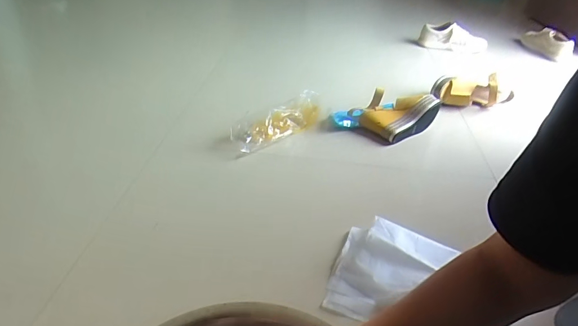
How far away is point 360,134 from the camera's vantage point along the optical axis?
1.119 meters

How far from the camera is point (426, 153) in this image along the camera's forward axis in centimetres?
113.2

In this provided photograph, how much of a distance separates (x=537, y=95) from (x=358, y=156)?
991 mm

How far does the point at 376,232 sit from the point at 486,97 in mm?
806

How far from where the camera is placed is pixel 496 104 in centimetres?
126.3

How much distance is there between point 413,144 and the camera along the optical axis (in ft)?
3.661

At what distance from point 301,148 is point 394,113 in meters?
0.273

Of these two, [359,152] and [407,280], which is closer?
[407,280]

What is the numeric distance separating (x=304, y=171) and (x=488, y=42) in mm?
1328

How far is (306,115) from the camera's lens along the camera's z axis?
3.677 feet

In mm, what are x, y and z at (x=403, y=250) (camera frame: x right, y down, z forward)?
(205, 156, 715)

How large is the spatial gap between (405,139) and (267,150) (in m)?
0.384

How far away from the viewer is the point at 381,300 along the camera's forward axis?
0.641 metres

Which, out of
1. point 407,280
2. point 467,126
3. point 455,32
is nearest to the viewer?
point 407,280

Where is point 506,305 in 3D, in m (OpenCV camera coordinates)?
(0.200, 0.131, 0.367)

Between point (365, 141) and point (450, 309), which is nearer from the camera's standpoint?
point (450, 309)

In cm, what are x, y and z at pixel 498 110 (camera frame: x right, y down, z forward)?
(66.5, -16.7, 126.7)

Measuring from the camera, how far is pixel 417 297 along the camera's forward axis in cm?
38.8

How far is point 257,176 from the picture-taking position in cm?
104.8

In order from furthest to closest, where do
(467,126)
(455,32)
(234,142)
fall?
(455,32) > (467,126) > (234,142)

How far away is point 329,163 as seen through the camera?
3.401 ft

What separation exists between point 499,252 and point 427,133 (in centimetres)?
80.2

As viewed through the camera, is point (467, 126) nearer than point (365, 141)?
No
